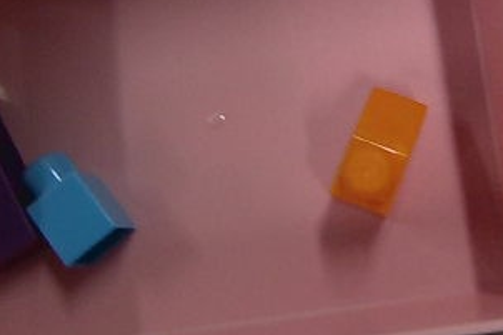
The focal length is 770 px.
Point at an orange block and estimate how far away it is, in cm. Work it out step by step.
Location: (375, 162)
Endpoints: (351, 140), (407, 162)
Size in the image = √((407 − 351)² + (162 − 140)²) = 60 px
Actual size ≈ 3.0 cm
Distance from the camera = focal length × actual size ÷ size in the image = 770 × 3.0 ÷ 60 = 38.5 cm
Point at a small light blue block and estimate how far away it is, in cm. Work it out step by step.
Location: (75, 209)
Endpoints: (40, 230), (101, 184)
Size in the image = √((101 − 40)² + (230 − 184)²) = 76 px
Actual size ≈ 3.7 cm
Distance from the camera = focal length × actual size ÷ size in the image = 770 × 3.7 ÷ 76 = 37.5 cm
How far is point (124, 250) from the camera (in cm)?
41.4
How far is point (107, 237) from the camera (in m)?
0.39
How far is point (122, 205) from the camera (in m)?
0.42
